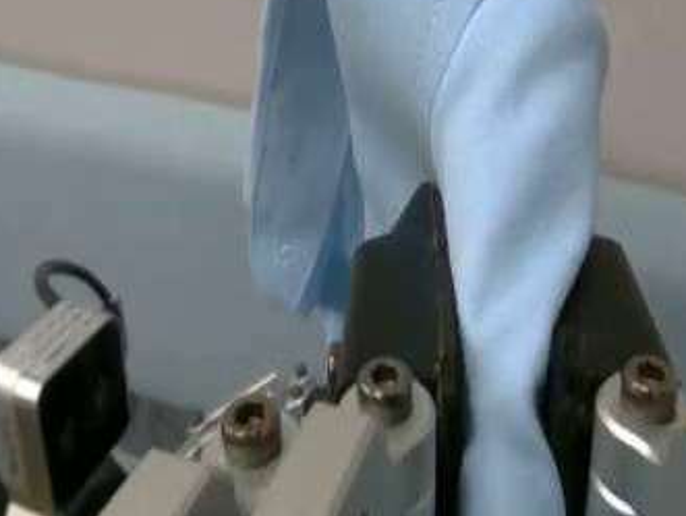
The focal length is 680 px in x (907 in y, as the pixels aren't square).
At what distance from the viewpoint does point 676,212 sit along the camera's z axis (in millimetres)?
710

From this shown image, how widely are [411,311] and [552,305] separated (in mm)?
23

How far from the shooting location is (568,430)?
0.331 ft

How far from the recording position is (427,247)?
125 millimetres

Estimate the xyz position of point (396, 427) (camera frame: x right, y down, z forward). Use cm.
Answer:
(0.8, 1.8, 9.4)

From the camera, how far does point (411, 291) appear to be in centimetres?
11.5

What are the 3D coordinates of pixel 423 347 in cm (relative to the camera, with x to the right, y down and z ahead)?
(1.3, 1.0, 10.5)

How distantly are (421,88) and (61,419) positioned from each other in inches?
8.90

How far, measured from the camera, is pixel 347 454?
7.9 centimetres

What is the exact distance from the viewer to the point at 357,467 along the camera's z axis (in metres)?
0.078

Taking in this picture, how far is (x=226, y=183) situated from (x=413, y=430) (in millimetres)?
818

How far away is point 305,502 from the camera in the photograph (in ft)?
0.240

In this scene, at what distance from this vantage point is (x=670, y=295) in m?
0.695

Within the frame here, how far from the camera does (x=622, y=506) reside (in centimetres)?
9.2

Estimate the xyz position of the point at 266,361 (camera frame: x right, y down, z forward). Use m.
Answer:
(-0.110, 0.113, 1.008)
